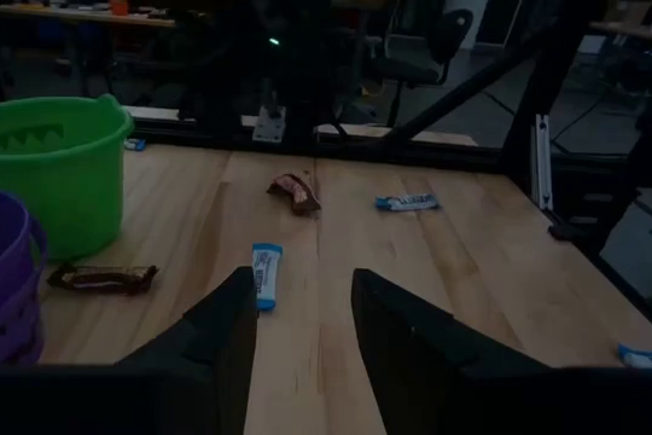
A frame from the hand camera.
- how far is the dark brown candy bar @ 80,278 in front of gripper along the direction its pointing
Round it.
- 23 centimeters
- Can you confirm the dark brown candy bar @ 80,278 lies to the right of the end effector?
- no
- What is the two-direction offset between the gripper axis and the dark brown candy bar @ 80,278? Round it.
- left 20 centimeters and down 12 centimeters
